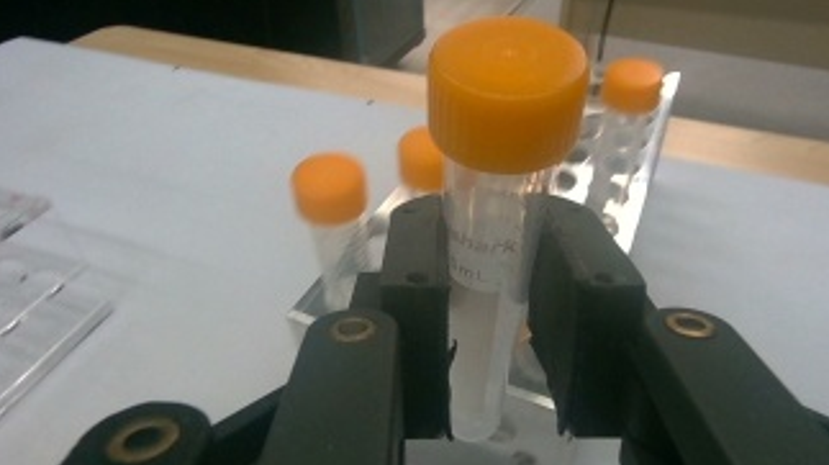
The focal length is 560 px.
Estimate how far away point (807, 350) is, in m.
0.27
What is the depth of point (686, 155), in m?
0.44
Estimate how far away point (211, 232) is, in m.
0.34
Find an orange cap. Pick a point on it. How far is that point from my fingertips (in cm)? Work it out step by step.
Where the fingertips would meet: pixel (492, 281), depth ≈ 11.2 cm
Orange cap: pixel (506, 75), depth ≈ 6.0 cm
Ahead = object depth − fingertip depth = 6.0 − 11.2 = -5.2 cm
Right of the fingertips ≈ -0.3 cm
Down from the fingertips ≈ -2.5 cm
Distance = √(ahead² + right² + down²) = √((-5.2)² + (-0.3)² + (-2.5)²) = 5.8 cm
